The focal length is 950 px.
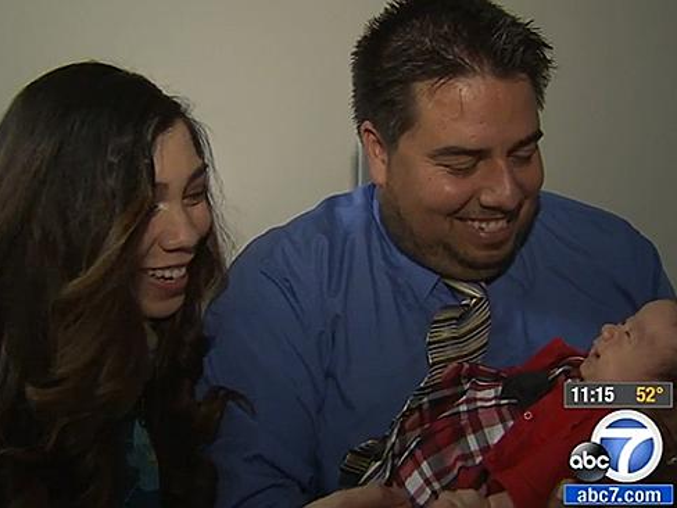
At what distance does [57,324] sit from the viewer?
2.65ft

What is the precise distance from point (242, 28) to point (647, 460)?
546 millimetres

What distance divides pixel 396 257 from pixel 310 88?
199 mm

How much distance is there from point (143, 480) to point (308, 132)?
0.37 meters

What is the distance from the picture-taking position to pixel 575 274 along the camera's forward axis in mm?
869

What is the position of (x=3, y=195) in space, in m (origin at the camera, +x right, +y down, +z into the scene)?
(-0.28, -0.05, 0.81)

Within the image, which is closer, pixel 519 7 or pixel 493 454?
pixel 493 454

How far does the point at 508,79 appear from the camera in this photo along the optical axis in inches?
32.0

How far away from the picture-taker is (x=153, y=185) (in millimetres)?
806

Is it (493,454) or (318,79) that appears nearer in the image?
(493,454)

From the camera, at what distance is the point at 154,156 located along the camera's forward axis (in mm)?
810

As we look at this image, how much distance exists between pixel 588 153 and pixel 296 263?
30 cm

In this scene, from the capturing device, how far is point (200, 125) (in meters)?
0.90

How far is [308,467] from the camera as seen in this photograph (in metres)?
0.85

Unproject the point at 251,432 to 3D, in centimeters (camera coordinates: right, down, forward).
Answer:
(-8, 16, 85)

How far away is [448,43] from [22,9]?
1.40 feet

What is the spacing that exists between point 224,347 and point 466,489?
0.83 ft

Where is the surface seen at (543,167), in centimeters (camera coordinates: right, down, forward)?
(19, -8, 87)

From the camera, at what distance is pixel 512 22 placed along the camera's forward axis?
2.79 ft

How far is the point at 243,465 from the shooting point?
85cm
